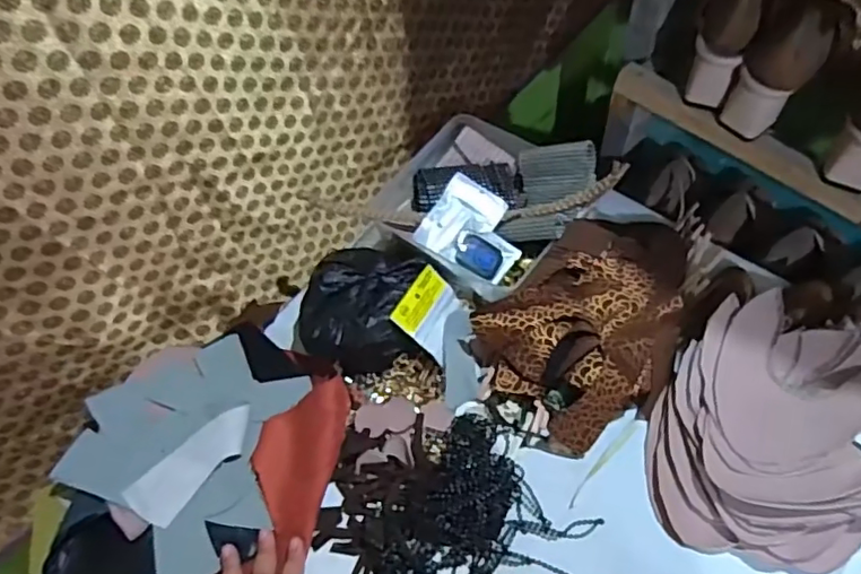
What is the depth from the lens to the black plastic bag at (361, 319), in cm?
66.8
